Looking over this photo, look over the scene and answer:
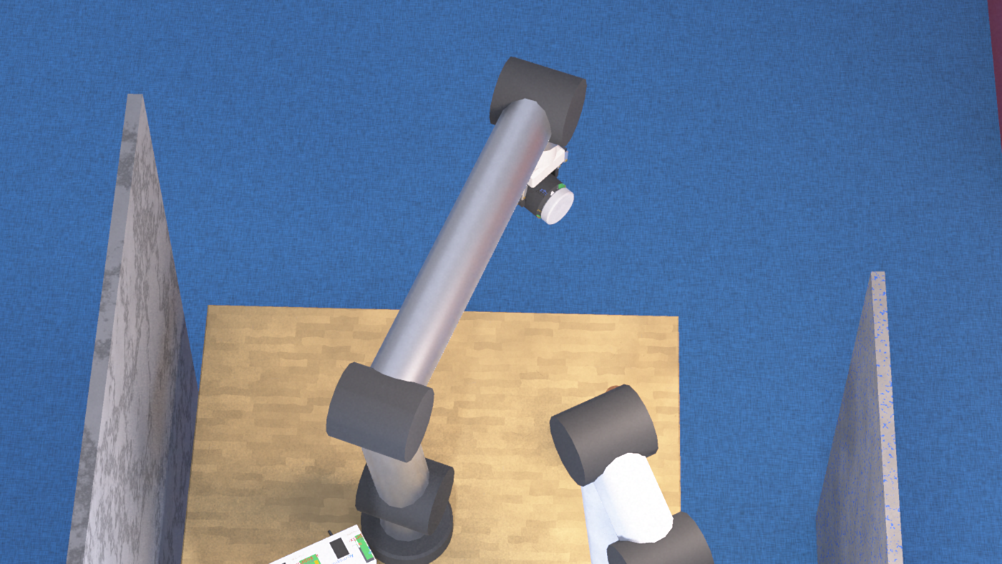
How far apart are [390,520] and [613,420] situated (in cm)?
49.1

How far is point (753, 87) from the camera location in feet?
16.172

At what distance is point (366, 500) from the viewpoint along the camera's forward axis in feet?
11.661

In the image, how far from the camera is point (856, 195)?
4.795 metres

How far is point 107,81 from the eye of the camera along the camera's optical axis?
4.932 meters

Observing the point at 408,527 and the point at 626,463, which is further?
the point at 408,527

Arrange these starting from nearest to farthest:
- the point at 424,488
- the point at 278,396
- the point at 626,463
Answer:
the point at 626,463
the point at 424,488
the point at 278,396

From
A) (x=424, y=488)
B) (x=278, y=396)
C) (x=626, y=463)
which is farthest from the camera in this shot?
(x=278, y=396)

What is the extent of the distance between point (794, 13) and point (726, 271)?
61.8 cm

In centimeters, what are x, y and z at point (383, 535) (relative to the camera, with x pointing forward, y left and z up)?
(364.1, 16.5, -35.6)

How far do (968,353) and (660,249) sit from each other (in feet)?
1.916

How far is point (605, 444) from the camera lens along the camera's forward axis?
10.516 ft

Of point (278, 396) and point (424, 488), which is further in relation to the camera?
point (278, 396)

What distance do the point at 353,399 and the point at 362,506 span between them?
0.351 meters

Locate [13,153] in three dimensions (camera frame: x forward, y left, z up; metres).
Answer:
(4.841, 0.909, 0.240)

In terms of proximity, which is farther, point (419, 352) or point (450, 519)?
point (450, 519)

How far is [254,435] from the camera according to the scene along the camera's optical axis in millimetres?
3768

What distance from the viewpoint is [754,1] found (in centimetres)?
504.3

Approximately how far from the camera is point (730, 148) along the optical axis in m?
4.852

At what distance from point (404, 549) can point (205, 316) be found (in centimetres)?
113.5

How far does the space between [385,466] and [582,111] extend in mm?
1649

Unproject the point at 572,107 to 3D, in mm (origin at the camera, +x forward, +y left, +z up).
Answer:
(3579, -98, 241)

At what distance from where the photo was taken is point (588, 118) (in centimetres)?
488.9
